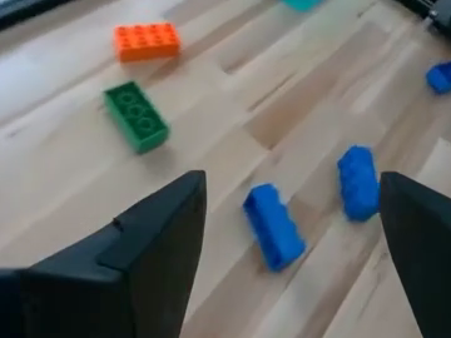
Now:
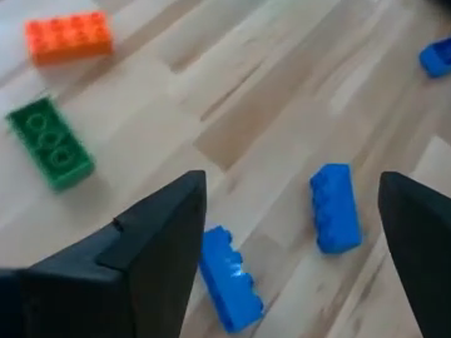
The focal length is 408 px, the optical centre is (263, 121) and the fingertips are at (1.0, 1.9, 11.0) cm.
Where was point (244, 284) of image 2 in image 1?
[290, 231]
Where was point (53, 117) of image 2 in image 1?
[138, 94]
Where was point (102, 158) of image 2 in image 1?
[174, 129]
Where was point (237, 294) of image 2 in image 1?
[284, 235]
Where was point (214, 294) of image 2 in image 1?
[264, 239]
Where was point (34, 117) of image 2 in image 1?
[124, 94]
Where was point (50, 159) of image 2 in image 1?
[137, 125]
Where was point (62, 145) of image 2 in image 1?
[145, 116]
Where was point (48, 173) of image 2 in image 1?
[135, 135]
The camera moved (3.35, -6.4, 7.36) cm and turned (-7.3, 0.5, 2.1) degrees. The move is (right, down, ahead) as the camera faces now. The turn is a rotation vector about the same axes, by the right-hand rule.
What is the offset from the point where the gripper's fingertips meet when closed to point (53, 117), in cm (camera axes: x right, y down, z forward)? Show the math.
Same point in image 1: (138, 94)
Lens distortion: small
With the camera's turn undone = (138, 94) rotated by (7.3, -0.5, -2.1) degrees = (130, 46)
Shift in x = 130 - 53 = 77 px
Pixels from centre = 130 - 263 = -133 px
Depth = (focal length * move right - pixels from centre * move ahead) / shift = (408 * 3.35 - (-133) * 7.36) / 77 = (1366.8 - (-978.88)) / 77 = 2345.68 / 77 = 30.5 cm
Right of the camera: about -15.9 cm
Down from the camera: about -0.3 cm
From the fingertips = (right, down, depth) - fingertips = (-15.9, -0.3, 30.5) - (1.0, 1.9, 11.0) = (-16.9, -2.2, 19.5) cm
Between the fingers? no
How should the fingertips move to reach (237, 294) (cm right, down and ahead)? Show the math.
Same point in image 1: (284, 235)
Lens distortion: small
With the camera's turn undone = (284, 235) rotated by (7.3, -0.5, -2.1) degrees = (283, 180)
Shift in y = 180 - 294 = -114 px
Pixels from centre = 180 - 121 = 59 px
Depth = (focal length * move down - pixels from centre * move ahead) / shift = (408 * (-6.4) - 59 * 7.36) / (-114) = (-2611.2 - 434.24) / (-114) = -3045.44 / (-114) = 26.7 cm
Right of the camera = (x - centre x) * depth / focal length = (237 - 263) * 26.7 / 408 = -1.7 cm
Down from the camera = (y - centre y) * depth / focal length = (294 - 121) * 26.7 / 408 = 11.3 cm
From the fingertips = (right, down, depth) - fingertips = (-1.7, 11.3, 26.7) - (1.0, 1.9, 11.0) = (-2.7, 9.4, 15.7) cm
Between the fingers? no
